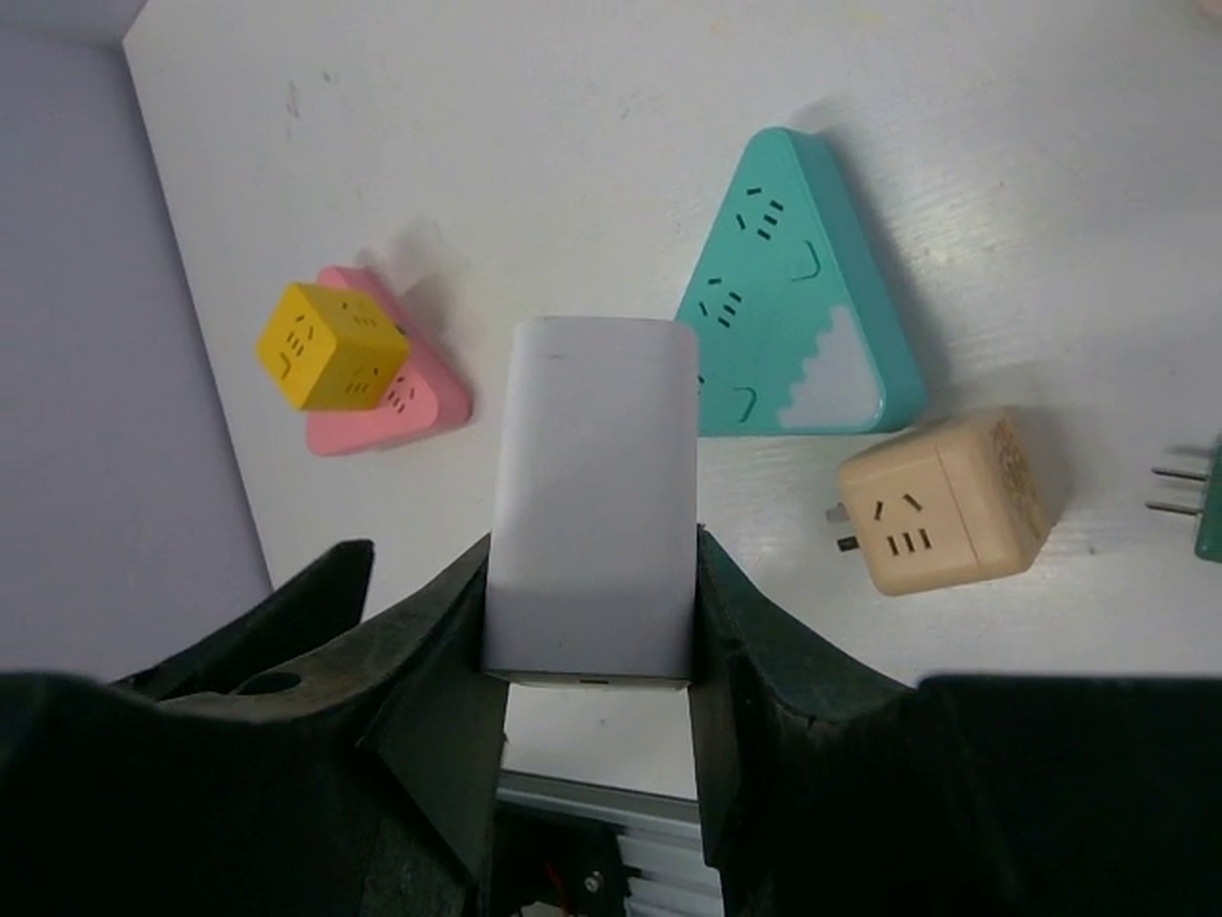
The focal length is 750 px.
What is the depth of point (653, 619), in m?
0.11
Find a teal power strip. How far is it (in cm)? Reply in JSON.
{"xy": [787, 306], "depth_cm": 31.0}
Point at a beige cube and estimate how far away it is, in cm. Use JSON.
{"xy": [944, 507], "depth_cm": 27.0}
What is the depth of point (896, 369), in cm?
29.0
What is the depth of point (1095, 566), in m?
0.29
